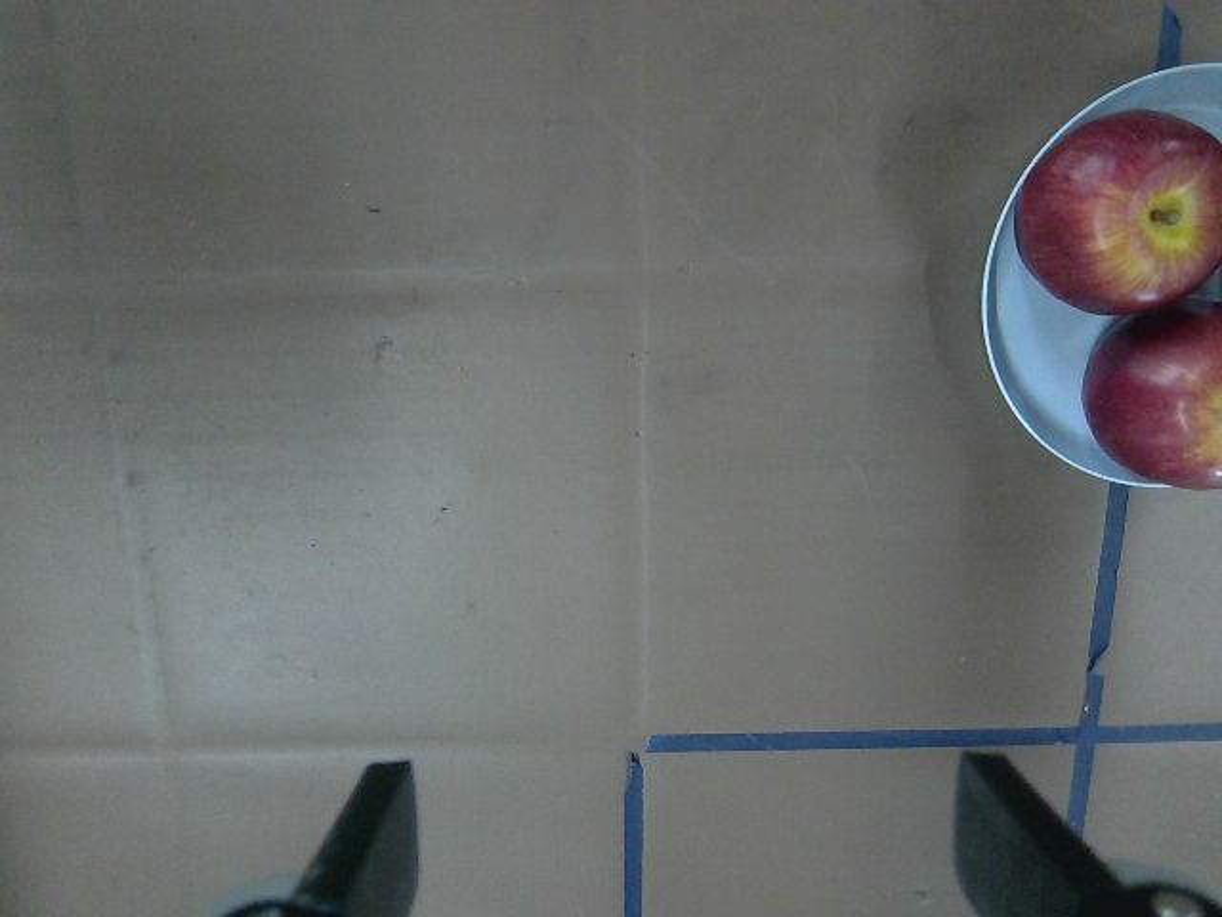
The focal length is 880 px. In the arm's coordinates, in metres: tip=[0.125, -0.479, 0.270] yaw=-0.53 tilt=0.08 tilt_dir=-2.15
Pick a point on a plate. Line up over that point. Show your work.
Plate: pixel (1041, 339)
Going straight down, the gripper lands at: (643, 482)
Error right in the picture ≈ 0.184 m
Error up in the picture ≈ 0.065 m
Picture right, in the arm's axes = (cos(yaw), sin(yaw)) = (cos(-0.53), sin(-0.53)) = (0.863, -0.506)
Picture up, in the arm's axes = (-sin(yaw), cos(yaw)) = (0.506, 0.863)
Move = error right · picture right + error up · picture up = 0.184 · (0.863, -0.506) + 0.065 · (0.506, 0.863) = (0.192, -0.037) m
Target = tip + move = (0.125, -0.479) + (0.192, -0.037) = (0.317, -0.516) m
Length of the move = √(0.192² + (-0.037)²) = 0.196 m
Already lined up (within 0.02 m)? 0.196 ≥ 0.02, so no
